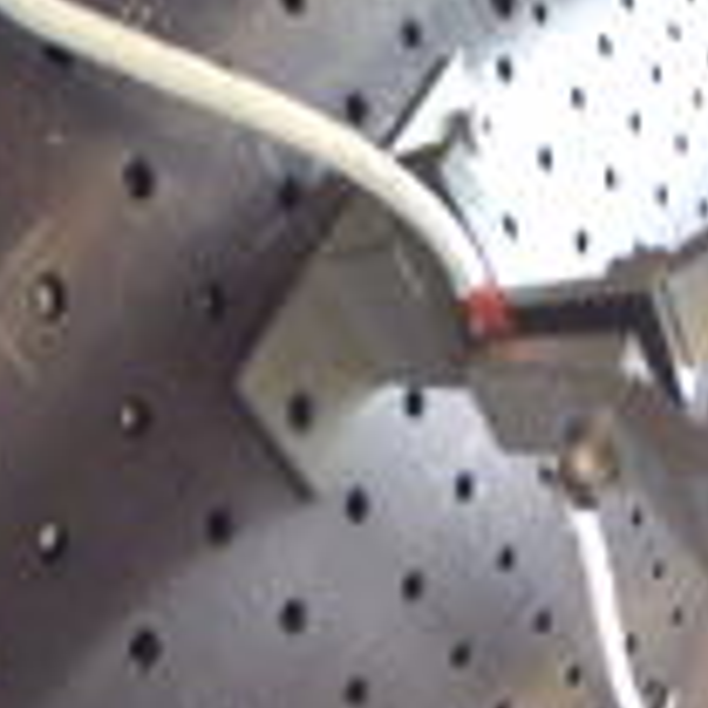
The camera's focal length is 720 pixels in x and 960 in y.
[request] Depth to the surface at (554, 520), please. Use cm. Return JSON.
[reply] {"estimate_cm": 20.9}
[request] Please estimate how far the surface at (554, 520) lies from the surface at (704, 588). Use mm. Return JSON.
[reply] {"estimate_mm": 116}
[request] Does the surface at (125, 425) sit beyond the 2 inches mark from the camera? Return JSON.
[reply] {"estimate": true}
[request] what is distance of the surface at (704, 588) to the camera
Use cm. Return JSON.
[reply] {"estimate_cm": 27.4}
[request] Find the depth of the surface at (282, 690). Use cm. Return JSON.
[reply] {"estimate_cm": 15.4}
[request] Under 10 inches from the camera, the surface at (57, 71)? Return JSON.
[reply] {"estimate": true}
